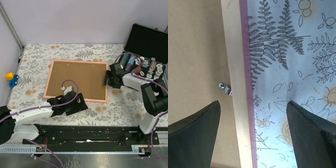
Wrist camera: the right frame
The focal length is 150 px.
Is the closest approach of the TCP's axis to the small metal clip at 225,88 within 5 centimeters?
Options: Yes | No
Yes
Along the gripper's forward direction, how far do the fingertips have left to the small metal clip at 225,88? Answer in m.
0.022 meters
